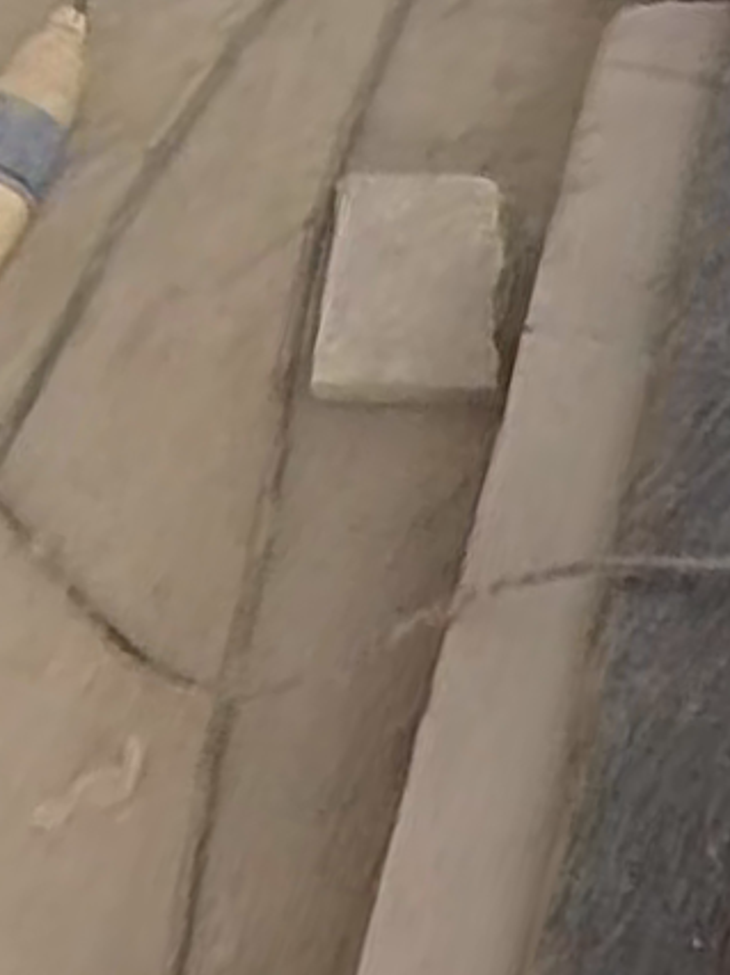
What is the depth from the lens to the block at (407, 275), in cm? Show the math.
Opposite edges: (407, 173), (407, 403)
Physical size across the view ≈ 12.6 cm
Size in the image = 403 - 173 = 230 px
Focal length ≈ 1540 px
Depth = focal length · physical size / size in the image = 1540 · 12.6 / 230 = 84.4 cm
